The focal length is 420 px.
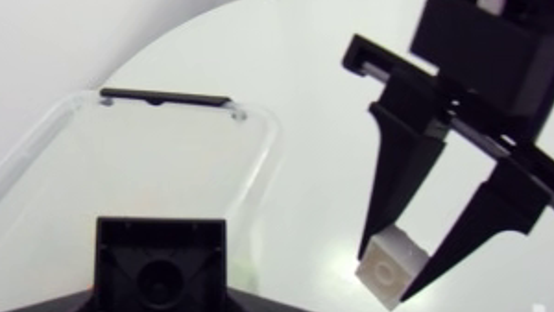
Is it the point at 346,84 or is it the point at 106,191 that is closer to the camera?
the point at 106,191

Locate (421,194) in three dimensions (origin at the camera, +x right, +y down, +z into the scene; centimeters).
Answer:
(15.8, 3.8, 43.3)

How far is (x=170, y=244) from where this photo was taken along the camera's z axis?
0.323 ft

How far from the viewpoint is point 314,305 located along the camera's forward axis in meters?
0.35

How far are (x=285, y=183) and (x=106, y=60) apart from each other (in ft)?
1.41

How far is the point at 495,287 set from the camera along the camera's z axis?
0.34 metres

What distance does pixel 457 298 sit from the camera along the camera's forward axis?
13.50 inches

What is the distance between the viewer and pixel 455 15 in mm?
122

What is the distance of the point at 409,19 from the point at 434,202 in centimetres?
43.3

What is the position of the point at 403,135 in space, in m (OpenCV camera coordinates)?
(0.059, -0.010, 0.189)

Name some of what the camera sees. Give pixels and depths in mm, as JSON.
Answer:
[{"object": "black brick", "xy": [161, 277], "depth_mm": 95}]

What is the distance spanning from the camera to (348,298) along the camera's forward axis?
35.4 centimetres

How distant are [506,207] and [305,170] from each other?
0.32 metres

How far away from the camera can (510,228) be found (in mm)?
156

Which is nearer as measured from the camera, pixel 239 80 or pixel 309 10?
pixel 239 80

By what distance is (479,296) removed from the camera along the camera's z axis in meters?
0.34

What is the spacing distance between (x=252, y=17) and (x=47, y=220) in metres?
0.61

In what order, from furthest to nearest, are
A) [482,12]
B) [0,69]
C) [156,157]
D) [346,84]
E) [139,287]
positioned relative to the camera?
[346,84], [0,69], [156,157], [482,12], [139,287]
